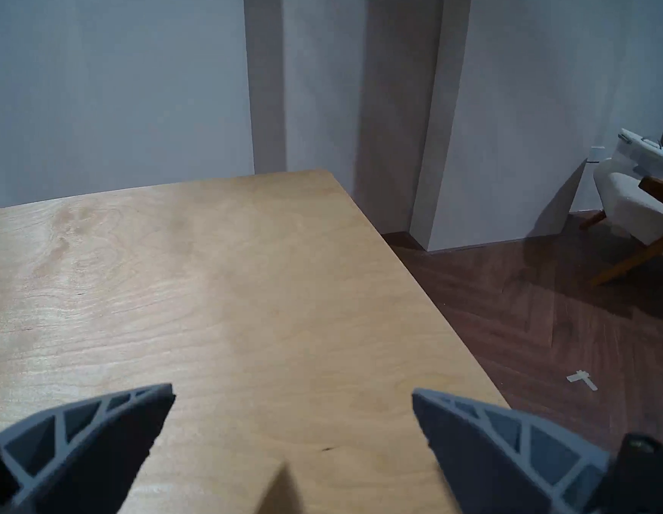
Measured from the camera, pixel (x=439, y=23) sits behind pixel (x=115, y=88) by 0.39 meters.
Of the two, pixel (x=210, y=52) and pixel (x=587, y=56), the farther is pixel (x=587, y=56).
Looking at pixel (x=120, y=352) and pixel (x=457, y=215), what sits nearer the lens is pixel (x=120, y=352).
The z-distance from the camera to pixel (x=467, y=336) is 1.35 meters.
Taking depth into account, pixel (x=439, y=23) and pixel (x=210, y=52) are 0.93 meters apart.
